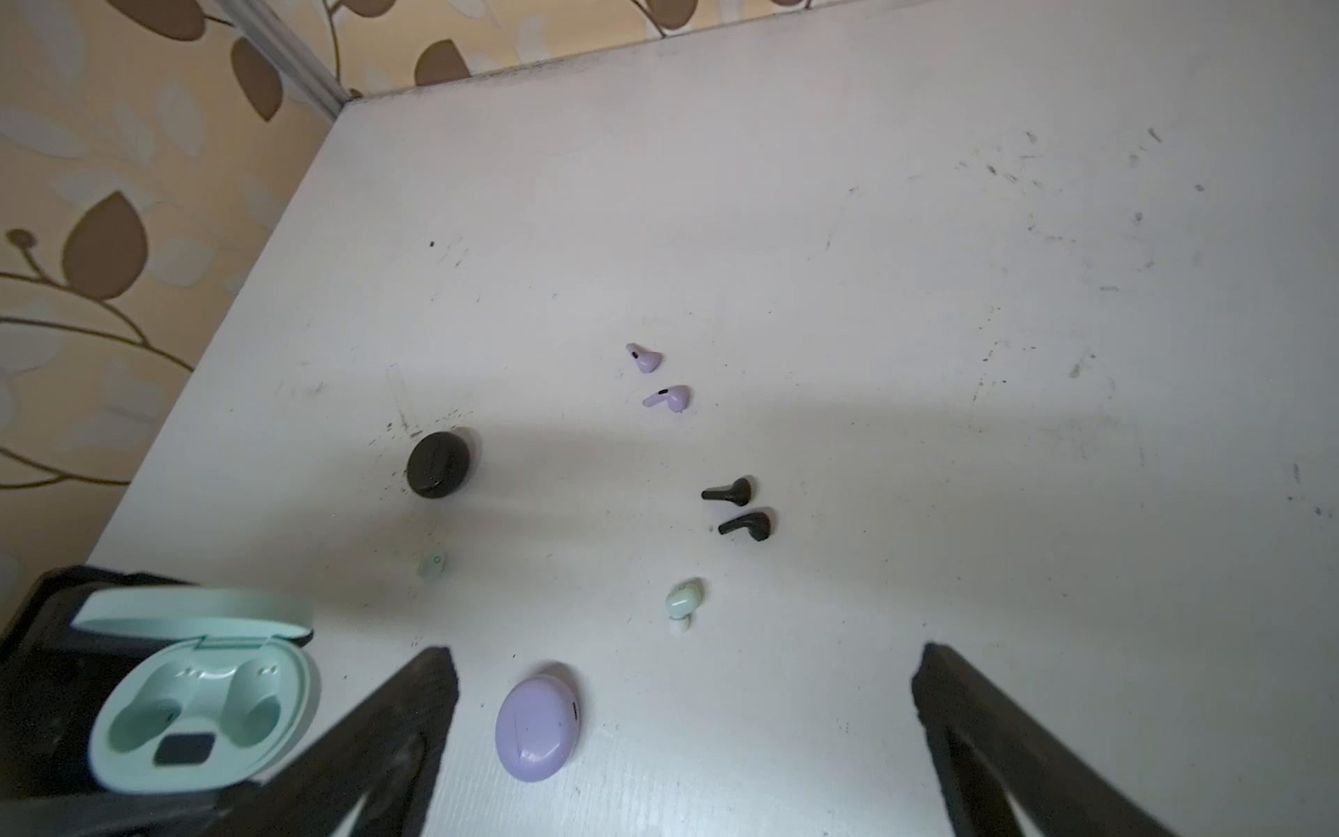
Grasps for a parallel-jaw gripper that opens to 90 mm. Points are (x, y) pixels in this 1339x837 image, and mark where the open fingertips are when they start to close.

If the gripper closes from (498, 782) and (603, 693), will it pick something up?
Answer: Yes

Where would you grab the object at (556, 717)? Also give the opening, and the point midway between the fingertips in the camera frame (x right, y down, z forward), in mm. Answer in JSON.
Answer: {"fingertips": [[538, 656], [552, 800]], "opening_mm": 70, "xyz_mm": [-84, 177, 277]}

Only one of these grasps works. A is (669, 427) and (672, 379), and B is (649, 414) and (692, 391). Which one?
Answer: A

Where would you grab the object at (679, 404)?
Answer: [[665, 428], [666, 380]]

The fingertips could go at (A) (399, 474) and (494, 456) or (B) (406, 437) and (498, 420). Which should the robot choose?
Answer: A

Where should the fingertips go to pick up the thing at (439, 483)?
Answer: [[423, 512], [467, 425]]

